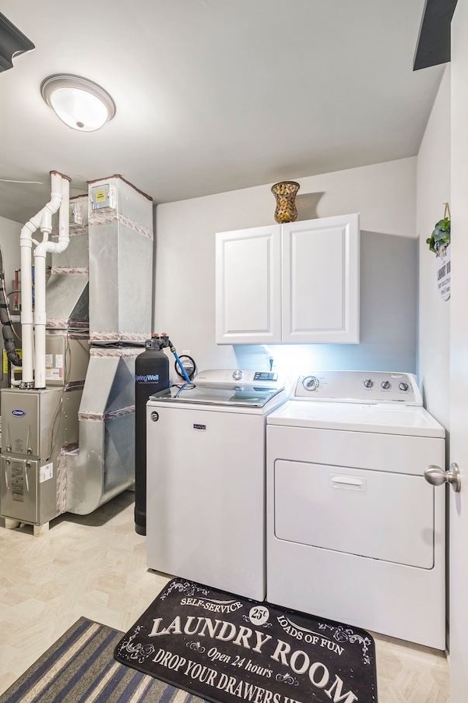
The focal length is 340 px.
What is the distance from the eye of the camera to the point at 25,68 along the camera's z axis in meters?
1.56

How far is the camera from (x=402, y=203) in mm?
2270

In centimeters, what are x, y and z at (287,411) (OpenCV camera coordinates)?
(29, 33, 183)

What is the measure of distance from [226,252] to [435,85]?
4.48 feet

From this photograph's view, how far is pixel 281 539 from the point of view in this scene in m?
1.63

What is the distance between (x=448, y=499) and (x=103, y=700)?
1.56 m

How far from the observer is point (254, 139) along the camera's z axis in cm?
206

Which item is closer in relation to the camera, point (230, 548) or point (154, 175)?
point (230, 548)

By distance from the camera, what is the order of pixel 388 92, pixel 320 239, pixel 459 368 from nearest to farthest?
pixel 459 368 → pixel 388 92 → pixel 320 239

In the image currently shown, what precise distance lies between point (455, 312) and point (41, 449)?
2564 millimetres

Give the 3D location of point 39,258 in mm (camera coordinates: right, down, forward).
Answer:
(-1403, -669, 2448)

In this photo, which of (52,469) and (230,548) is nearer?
(230,548)

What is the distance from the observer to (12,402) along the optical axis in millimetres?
2458

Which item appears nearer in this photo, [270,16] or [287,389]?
[270,16]

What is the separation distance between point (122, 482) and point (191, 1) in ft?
9.30

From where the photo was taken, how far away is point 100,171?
8.12ft

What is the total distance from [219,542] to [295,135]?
2.34 meters

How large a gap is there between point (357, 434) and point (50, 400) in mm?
2116

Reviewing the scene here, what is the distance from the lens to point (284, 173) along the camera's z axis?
246 centimetres

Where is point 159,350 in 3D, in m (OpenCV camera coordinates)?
(-0.51, -0.01, 2.32)

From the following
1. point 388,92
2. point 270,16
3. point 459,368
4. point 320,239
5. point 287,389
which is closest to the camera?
point 459,368

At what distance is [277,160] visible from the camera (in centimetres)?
229

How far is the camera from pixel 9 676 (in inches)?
51.4
